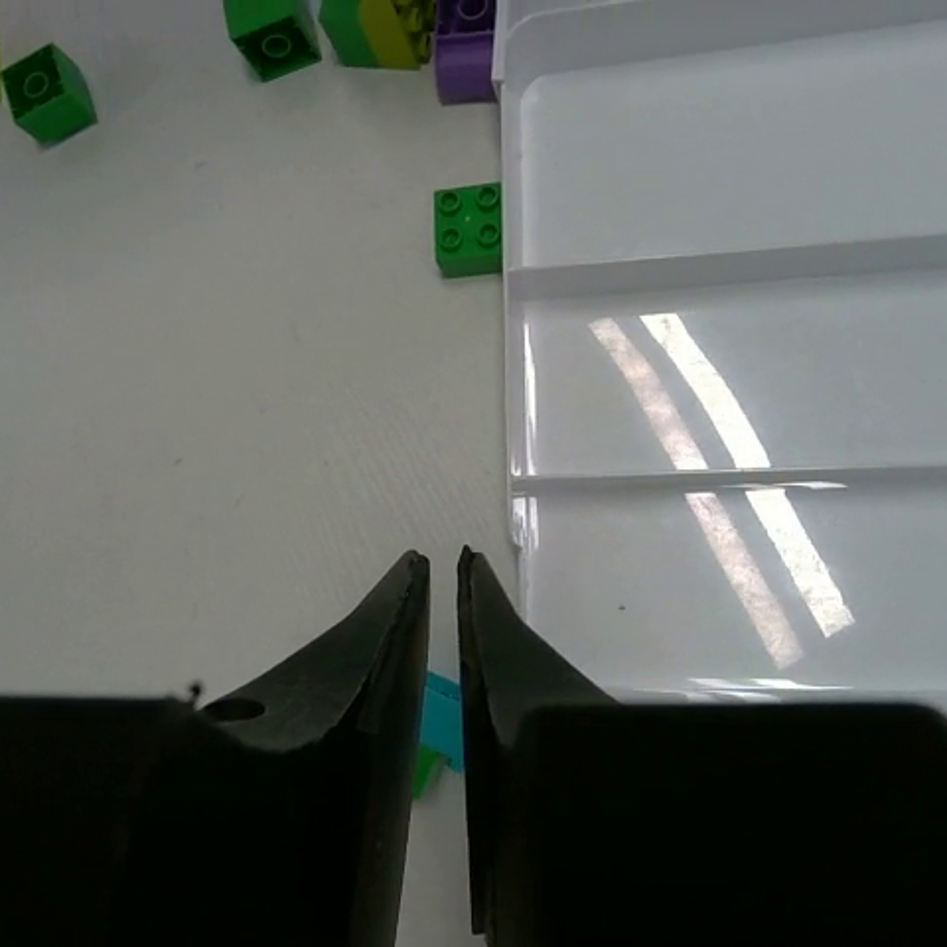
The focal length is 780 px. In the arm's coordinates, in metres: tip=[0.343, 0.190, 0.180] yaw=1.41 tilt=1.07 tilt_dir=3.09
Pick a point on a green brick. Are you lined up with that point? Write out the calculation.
Green brick: at (271, 30)
Going straight down, the gripper lands at: (538, 598)
Offset right in the image ≈ -0.117 m
Offset up in the image ≈ 0.251 m
Image right, in the arm's axes = (cos(yaw), sin(yaw)) = (cos(1.41), sin(1.41)) = (0.160, 0.987)
Image up, in the arm's axes = (-sin(yaw), cos(yaw)) = (-0.987, 0.160)
Move = offset right × image right + offset up × image up = -0.117 × (0.160, 0.987) + 0.251 × (-0.987, 0.160) = (-0.266, -0.075) m
New position = tip + move = (0.343, 0.190) + (-0.266, -0.075) = (0.077, 0.115) m
Length of the move = √((-0.266)² + (-0.075)²) = 0.276 m
Lined up (within 0.02 m)? 0.276 ≥ 0.02, so no
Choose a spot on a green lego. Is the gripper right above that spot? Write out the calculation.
Green lego: at (468, 212)
Going straight down, the gripper lands at: (538, 598)
Offset right in the image ≈ -0.025 m
Offset up in the image ≈ 0.156 m
Image right, in the arm's axes = (cos(yaw), sin(yaw)) = (cos(1.41), sin(1.41)) = (0.160, 0.987)
Image up, in the arm's axes = (-sin(yaw), cos(yaw)) = (-0.987, 0.160)
Move = offset right × image right + offset up × image up = -0.025 × (0.160, 0.987) + 0.156 × (-0.987, 0.160) = (-0.158, 0.000) m
New position = tip + move = (0.343, 0.190) + (-0.158, 0.000) = (0.185, 0.190) m
Length of the move = √((-0.158)² + 0.000²) = 0.158 m
Lined up (within 0.02 m)? 0.158 ≥ 0.02, so no
